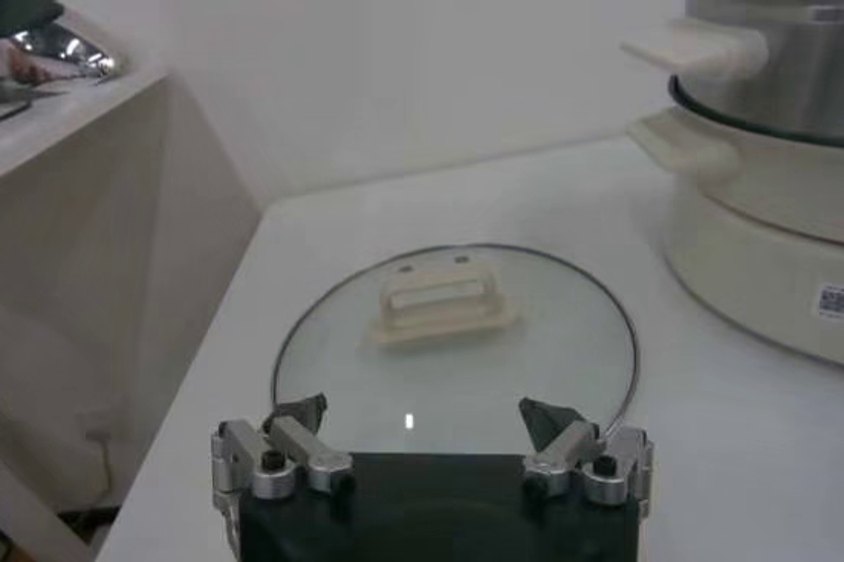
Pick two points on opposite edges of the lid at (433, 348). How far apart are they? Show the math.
True size ≈ 28.3 cm
Edge pixels: (282, 348), (636, 348)
Size in pixels = 636 − 282 = 354 px
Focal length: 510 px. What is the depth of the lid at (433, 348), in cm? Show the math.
Depth = focal length × true size ÷ size in pixels = 510 × 28.3 ÷ 354 = 40.8 cm
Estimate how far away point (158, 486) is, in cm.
34.6
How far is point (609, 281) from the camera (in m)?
0.43
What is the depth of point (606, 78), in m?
0.62
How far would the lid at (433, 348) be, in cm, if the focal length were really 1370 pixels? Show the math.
Depth = focal length × true size ÷ size in pixels = 1370 × 28.3 ÷ 354 = 109.5 cm
